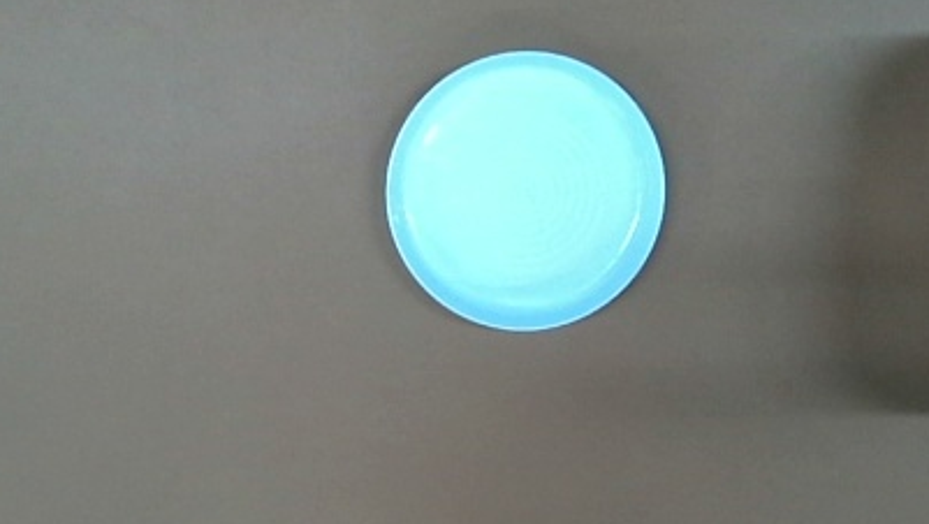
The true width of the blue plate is 18.9 cm.
